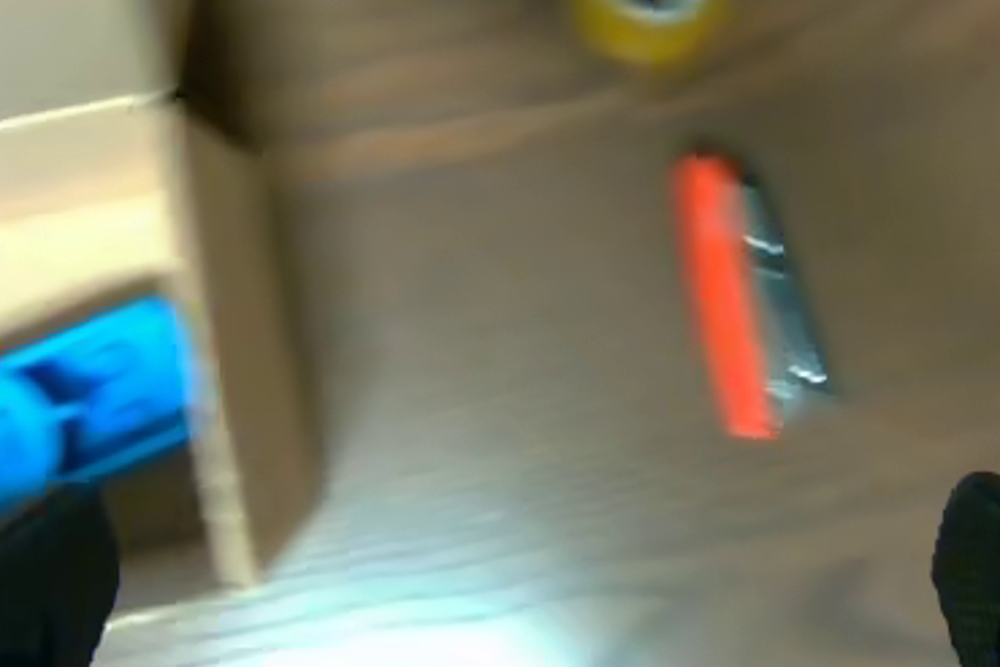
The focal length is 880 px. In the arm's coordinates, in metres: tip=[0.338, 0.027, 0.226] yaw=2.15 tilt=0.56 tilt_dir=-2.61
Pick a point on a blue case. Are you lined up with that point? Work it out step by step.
Blue case: pixel (55, 416)
Going straight down, the gripper lands at: (499, 399)
Error right in the image ≈ -0.155 m
Error up in the image ≈ -0.006 m
Image right, in the arm's axes = (cos(yaw), sin(yaw)) = (cos(2.15), sin(2.15)) = (-0.547, 0.837)
Image up, in the arm's axes = (-sin(yaw), cos(yaw)) = (-0.837, -0.547)
Move = error right · image right + error up · image up = -0.155 · (-0.547, 0.837) + (-0.006) · (-0.837, -0.547) = (0.090, -0.126) m
New position = tip + move = (0.338, 0.027) + (0.090, -0.126) = (0.428, -0.099) m
Distance to move = √(0.090² + (-0.126)²) = 0.155 m
Lined up (within 0.02 m)? 0.155 ≥ 0.02, so no
